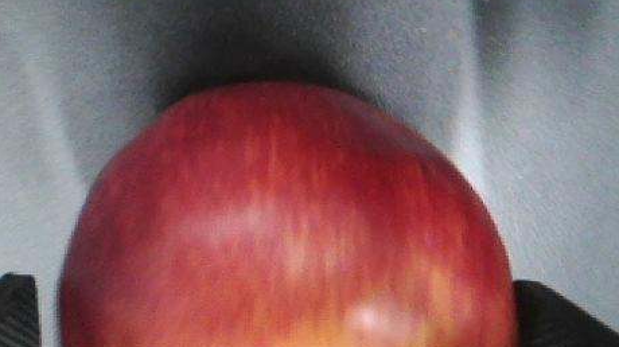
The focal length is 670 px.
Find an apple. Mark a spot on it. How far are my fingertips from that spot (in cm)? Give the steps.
Where the fingertips would meet: at (277, 330), depth ≈ 12.0 cm
Apple: at (285, 305), depth ≈ 9.1 cm
Forward = object depth - fingertip depth = 9.1 - 12.0 = -2.9 cm
Right of the fingertips ≈ 0.1 cm
Down from the fingertips ≈ -1.1 cm
Total distance = √(forward² + right² + down²) = √((-2.9)² + 0.1² + (-1.1)²) = 3.1 cm
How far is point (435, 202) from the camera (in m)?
0.102
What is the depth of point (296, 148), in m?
0.102
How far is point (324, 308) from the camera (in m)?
0.091
